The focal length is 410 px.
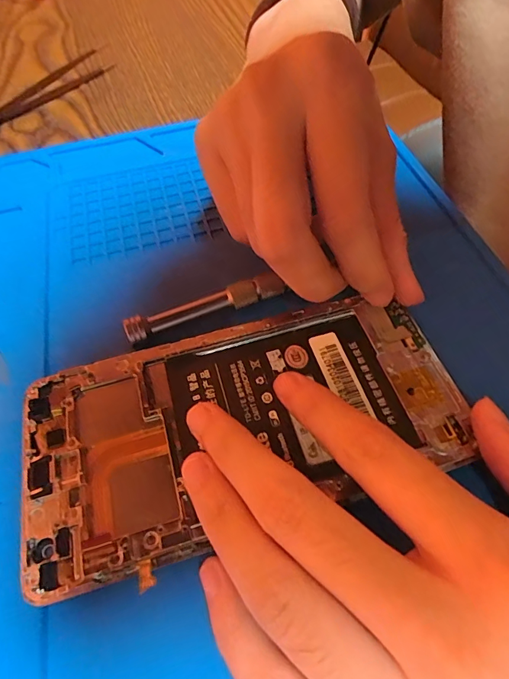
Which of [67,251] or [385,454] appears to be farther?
[67,251]

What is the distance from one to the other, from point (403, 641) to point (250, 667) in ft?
0.113

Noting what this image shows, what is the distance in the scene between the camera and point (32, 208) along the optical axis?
0.209 meters

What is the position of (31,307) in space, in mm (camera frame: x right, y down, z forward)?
(-96, -14, 178)

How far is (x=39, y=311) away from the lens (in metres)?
0.177

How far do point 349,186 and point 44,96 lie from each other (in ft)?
0.813

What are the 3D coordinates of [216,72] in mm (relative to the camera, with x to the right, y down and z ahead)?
(-26, -180, 280)

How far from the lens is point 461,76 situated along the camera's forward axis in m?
0.238

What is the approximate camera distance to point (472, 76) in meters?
0.233

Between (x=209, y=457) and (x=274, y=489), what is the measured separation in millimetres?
28

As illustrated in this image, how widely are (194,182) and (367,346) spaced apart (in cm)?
12.9

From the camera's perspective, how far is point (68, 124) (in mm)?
256

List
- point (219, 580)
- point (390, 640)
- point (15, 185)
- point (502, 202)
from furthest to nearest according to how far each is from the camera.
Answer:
point (502, 202), point (15, 185), point (219, 580), point (390, 640)

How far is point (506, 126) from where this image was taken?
0.229m

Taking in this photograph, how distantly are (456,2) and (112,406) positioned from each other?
27.4cm

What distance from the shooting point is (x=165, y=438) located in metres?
0.134

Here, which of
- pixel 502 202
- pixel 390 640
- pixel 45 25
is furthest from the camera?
pixel 45 25

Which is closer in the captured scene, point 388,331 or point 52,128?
point 388,331

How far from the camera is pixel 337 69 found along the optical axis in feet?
0.376

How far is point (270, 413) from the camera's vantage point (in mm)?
137

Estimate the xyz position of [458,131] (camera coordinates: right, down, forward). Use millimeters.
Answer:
(125, -127, 253)

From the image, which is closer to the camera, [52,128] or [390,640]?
[390,640]

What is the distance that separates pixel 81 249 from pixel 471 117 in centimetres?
23.0
